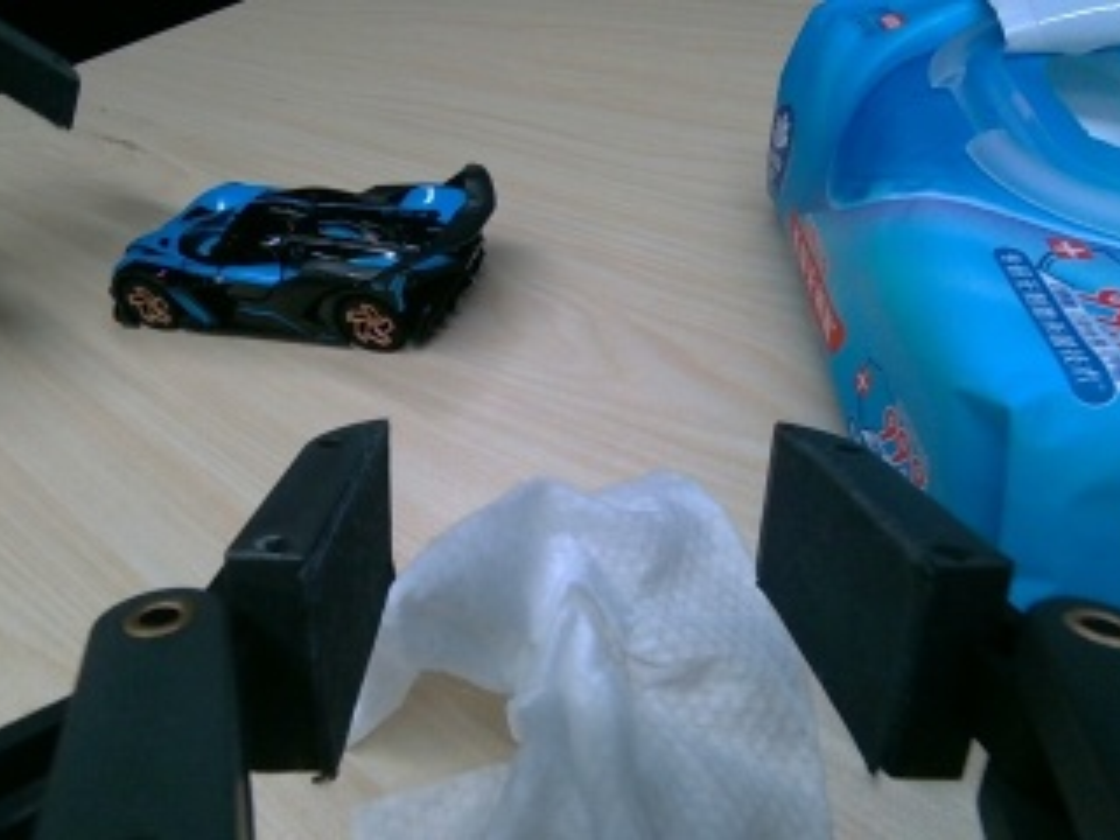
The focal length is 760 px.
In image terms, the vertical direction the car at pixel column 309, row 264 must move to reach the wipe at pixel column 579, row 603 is down.
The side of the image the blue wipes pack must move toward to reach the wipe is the left.
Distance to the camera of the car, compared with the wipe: farther.
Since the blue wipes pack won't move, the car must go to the right in the image to meet it.
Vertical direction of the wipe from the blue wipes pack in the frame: down
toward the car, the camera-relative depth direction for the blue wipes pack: farther
